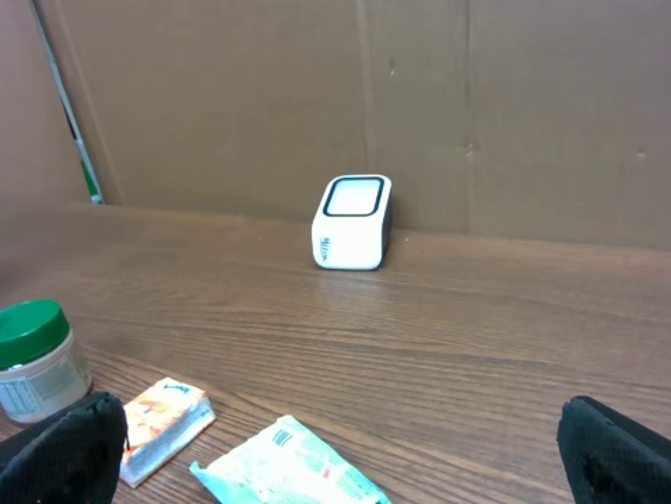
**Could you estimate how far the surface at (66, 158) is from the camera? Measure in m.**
1.036m from the camera.

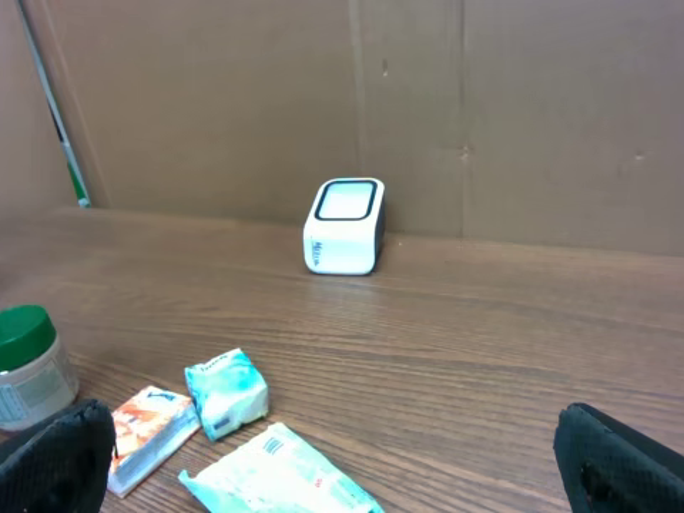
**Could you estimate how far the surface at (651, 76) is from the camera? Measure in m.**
0.471m from the camera.

